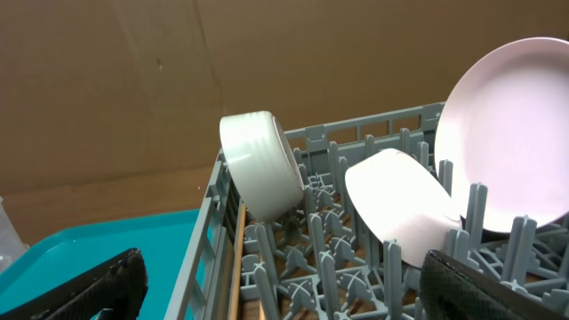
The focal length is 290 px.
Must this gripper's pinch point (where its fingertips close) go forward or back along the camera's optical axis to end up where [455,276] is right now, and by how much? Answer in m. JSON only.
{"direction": "back", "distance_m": 0.018}

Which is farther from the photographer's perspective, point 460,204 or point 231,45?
point 231,45

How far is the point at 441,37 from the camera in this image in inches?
20.76

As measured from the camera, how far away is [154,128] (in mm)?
616

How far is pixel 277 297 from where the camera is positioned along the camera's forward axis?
0.286 meters

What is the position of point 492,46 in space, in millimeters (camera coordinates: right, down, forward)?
(395, -210, 534)

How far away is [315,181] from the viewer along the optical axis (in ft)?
1.521

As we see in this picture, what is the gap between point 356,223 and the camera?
13.06 inches

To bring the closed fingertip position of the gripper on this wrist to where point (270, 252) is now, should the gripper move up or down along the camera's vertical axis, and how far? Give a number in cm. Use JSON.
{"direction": "down", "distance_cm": 5.6}

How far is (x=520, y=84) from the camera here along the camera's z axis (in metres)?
0.284

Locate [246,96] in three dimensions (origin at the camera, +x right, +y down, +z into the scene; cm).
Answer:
(-7.1, -12.5, 58.1)

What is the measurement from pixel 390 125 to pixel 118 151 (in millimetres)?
571

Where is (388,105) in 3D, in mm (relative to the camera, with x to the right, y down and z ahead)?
(217, -108, 583)

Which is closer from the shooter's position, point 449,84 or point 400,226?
point 400,226

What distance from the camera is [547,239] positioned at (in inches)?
11.06

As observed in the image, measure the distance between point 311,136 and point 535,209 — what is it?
0.281 meters

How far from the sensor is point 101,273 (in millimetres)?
74

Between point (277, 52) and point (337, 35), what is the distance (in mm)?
114

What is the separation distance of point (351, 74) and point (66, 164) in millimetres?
666

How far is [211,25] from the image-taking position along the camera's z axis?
0.526 metres

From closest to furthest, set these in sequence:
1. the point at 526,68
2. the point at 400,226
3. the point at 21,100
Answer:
the point at 400,226 < the point at 526,68 < the point at 21,100

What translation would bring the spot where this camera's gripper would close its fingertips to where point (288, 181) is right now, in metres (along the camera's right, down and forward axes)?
(0.006, -0.015, 0.157)

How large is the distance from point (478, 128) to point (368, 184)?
0.567ft

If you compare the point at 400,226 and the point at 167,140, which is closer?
the point at 400,226

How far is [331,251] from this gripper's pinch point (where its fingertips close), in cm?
24.4

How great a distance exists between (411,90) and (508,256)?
1.325 feet

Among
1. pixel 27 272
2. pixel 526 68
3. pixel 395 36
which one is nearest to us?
pixel 526 68
